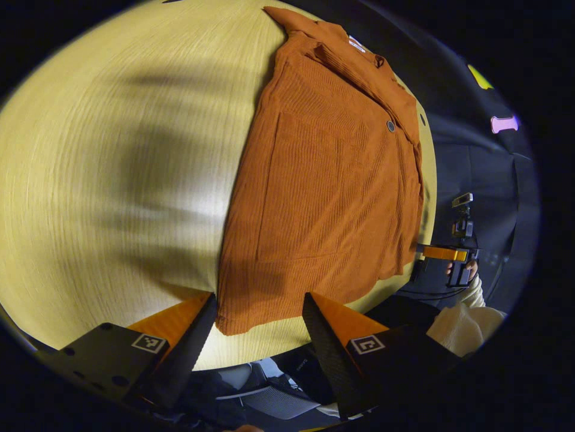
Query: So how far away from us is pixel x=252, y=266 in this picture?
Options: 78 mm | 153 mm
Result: 153 mm
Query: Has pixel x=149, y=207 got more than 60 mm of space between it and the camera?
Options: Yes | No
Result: Yes
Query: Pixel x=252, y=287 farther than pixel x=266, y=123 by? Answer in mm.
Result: 22 mm.
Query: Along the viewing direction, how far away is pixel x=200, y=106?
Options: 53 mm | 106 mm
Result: 106 mm
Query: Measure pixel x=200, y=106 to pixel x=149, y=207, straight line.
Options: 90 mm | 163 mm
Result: 90 mm
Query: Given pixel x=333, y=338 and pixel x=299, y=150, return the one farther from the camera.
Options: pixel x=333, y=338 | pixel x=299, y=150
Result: pixel x=299, y=150
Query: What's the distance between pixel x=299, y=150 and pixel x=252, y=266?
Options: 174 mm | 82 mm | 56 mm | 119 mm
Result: 119 mm
